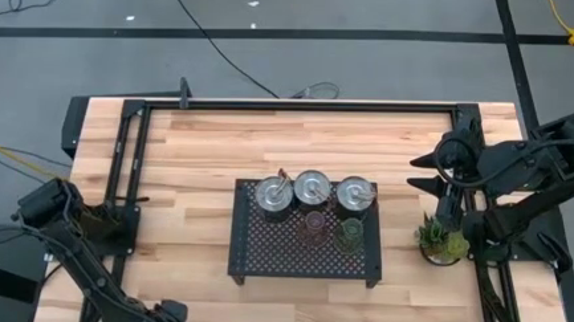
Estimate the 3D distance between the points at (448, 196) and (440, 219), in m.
0.03
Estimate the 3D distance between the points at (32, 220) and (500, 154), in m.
0.67
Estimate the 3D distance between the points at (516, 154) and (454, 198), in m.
0.12
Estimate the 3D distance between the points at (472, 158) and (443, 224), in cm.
10.2
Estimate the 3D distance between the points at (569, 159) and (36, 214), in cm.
75.6
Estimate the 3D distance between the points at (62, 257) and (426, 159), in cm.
56.9
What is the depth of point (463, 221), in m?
0.61
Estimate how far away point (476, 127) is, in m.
0.65
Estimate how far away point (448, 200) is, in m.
0.59
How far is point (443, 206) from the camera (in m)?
0.59
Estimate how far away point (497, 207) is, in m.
0.89
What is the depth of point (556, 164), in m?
0.52
